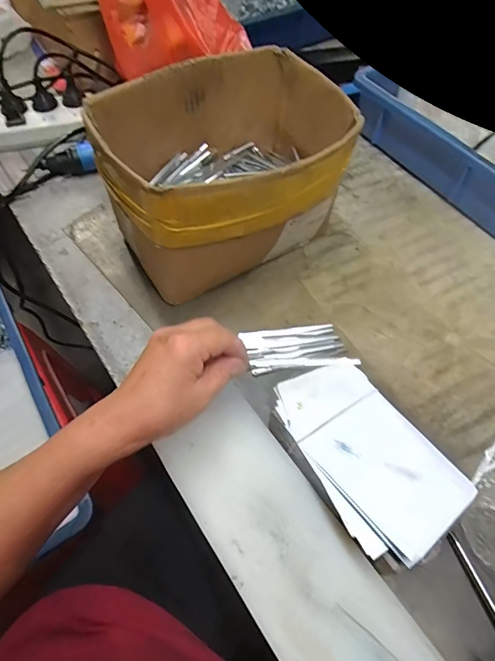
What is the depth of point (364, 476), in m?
0.307
